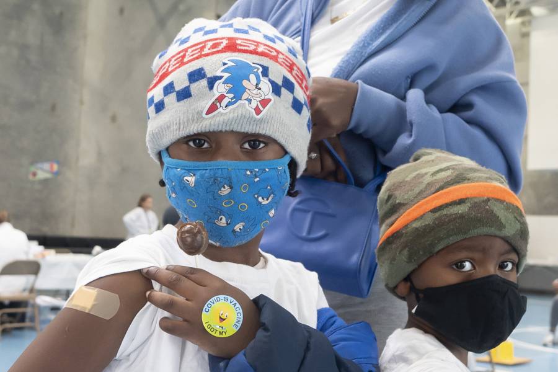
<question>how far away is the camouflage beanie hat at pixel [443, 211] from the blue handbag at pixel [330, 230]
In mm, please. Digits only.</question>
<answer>217</answer>
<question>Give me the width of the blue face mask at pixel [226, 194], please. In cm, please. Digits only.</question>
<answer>14.2</answer>
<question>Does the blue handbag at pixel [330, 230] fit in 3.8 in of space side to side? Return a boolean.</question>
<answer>False</answer>
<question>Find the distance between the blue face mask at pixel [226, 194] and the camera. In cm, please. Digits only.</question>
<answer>110.1</answer>
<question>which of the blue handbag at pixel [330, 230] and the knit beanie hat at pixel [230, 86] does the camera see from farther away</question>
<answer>blue handbag</answer>
